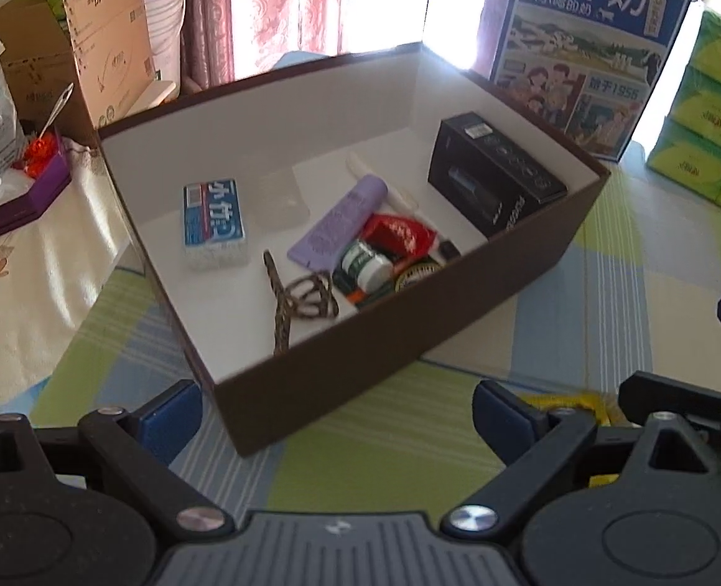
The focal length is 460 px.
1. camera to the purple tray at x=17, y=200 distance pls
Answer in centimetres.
It's about 71.1 cm away.
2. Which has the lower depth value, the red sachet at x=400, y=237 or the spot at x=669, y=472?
The spot at x=669, y=472 is nearer the lens.
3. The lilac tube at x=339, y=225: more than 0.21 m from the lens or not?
Yes.
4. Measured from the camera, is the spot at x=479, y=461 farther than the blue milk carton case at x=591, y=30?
No.
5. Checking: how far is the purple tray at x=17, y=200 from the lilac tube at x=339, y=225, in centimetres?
Roughly 72.6 cm in a straight line.
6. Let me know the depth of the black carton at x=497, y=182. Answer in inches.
Roughly 15.4 in from the viewpoint.
